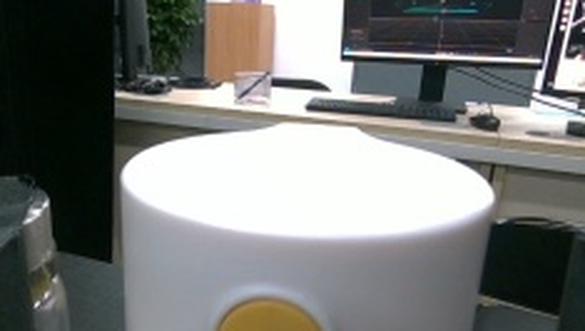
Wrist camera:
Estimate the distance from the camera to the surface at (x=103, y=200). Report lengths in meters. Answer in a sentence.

Its depth is about 1.37m.

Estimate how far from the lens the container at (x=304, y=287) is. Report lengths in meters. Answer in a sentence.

I'd estimate 0.06m.

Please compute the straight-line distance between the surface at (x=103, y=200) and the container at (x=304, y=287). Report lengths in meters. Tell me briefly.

About 1.40m.

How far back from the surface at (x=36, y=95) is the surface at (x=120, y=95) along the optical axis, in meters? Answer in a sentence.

The surface at (x=120, y=95) is 0.36m farther back.

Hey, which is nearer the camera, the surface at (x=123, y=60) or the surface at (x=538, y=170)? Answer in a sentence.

The nearer one is the surface at (x=538, y=170).

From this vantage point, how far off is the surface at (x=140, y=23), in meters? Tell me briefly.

Maybe 2.04m.

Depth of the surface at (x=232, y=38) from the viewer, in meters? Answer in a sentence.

It's about 4.40m away.

